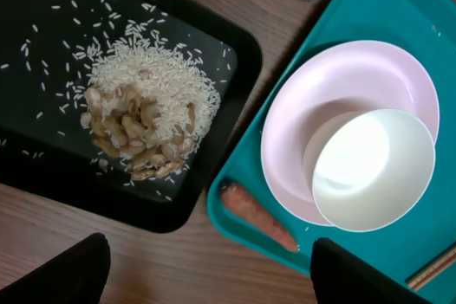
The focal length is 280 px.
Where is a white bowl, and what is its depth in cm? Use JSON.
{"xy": [375, 162], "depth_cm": 29.4}
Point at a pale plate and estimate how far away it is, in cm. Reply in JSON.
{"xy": [363, 77], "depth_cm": 26.9}
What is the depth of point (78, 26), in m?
0.227
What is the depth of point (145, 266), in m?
0.306
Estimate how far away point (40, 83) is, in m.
0.235
